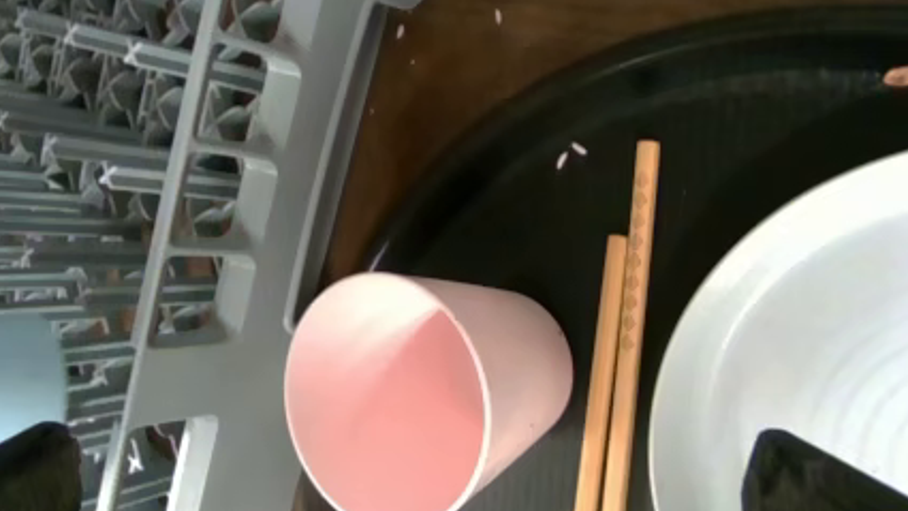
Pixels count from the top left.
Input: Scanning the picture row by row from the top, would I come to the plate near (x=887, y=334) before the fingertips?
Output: yes
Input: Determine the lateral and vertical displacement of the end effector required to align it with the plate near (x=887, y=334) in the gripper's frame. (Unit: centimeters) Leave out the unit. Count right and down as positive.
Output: (13.8, 4.5)
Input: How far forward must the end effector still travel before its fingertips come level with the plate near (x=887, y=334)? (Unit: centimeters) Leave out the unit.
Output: 9.5
